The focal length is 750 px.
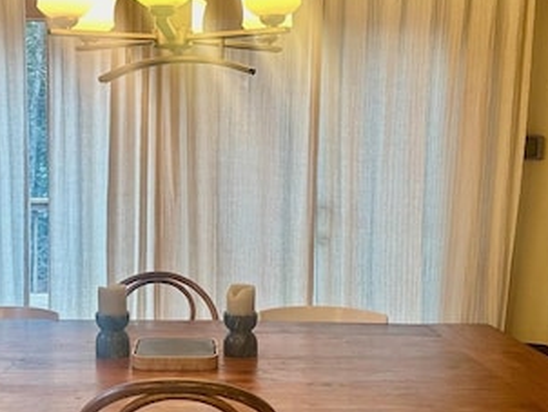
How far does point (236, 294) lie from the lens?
6.61 feet

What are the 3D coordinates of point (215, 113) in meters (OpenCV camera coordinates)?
(-0.25, -0.39, 3.17)

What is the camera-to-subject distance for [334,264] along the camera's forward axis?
3243 millimetres

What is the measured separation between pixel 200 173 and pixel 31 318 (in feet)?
3.33

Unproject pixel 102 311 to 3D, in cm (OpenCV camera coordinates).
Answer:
(-46, 28, 196)

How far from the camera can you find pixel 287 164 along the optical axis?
3.21 m

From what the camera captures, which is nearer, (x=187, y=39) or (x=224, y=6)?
(x=187, y=39)

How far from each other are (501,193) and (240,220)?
1082 mm

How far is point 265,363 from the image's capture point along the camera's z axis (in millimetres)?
1982

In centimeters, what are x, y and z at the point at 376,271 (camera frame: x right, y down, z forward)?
(43, 28, 326)

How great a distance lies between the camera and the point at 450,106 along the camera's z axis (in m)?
3.23

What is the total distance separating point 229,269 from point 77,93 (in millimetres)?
986

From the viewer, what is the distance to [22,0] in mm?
3044

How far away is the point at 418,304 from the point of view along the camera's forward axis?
3260 millimetres

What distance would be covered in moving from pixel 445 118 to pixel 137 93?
1.29 metres

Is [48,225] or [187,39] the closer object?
[187,39]

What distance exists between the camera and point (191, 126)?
10.3 feet

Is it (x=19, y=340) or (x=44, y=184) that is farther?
(x=44, y=184)

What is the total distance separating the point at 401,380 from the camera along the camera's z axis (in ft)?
6.24

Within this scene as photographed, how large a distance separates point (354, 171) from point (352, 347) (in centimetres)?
117

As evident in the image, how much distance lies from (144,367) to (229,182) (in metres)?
1.40
